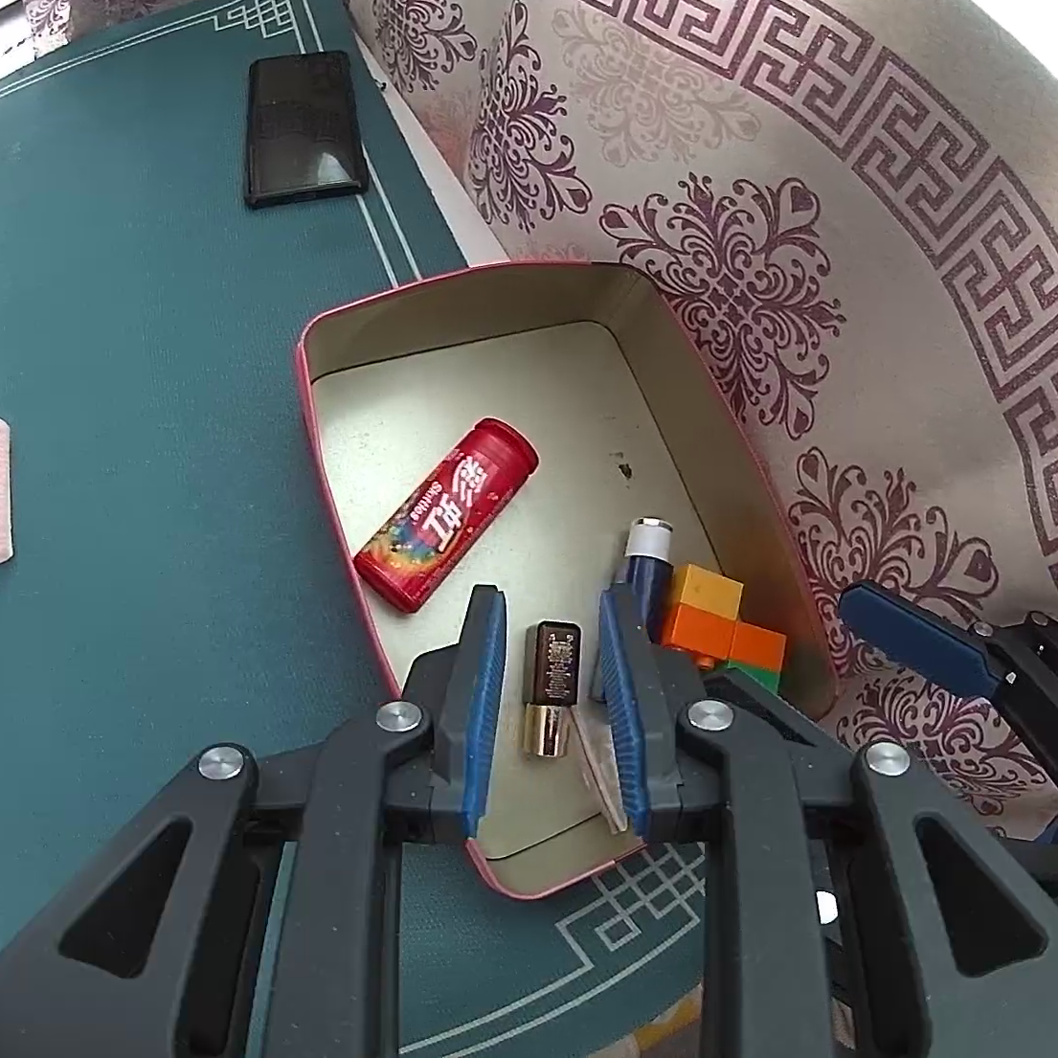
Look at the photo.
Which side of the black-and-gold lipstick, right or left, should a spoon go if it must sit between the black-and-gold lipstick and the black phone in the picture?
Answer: left
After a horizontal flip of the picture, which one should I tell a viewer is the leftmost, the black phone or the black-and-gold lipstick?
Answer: the black-and-gold lipstick
